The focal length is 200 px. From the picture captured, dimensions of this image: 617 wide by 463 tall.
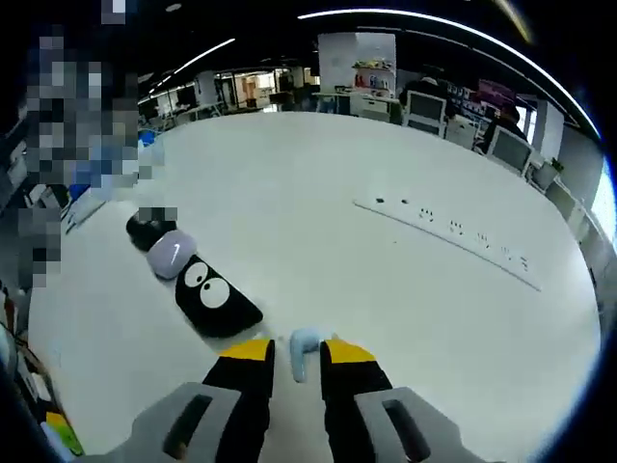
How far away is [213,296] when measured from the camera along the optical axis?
116 millimetres

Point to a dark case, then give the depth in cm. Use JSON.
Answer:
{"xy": [147, 230], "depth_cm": 18.6}

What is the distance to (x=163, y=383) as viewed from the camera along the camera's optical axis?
0.314 ft

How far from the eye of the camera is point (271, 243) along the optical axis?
18.9 cm

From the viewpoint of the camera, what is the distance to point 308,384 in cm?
10.2

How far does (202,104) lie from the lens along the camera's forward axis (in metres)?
3.891

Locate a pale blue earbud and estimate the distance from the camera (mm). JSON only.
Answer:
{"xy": [305, 347], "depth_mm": 117}

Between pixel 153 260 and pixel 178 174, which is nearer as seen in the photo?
pixel 153 260

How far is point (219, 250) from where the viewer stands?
186mm

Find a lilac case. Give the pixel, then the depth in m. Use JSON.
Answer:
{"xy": [174, 256], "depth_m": 0.158}

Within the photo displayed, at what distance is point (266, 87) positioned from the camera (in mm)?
4009

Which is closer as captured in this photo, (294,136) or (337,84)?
(294,136)

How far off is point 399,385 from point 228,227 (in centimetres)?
21.2

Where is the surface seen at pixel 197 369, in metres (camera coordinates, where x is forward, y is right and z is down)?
(0.107, -0.071, 0.086)

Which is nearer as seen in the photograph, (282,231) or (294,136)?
(282,231)

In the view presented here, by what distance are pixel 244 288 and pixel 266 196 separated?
135 mm

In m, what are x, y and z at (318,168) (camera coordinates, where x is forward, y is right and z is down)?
(0.299, 0.028, -0.118)

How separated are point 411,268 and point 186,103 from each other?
5953 millimetres

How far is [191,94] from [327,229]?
584.8cm

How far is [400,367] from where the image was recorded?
102 mm
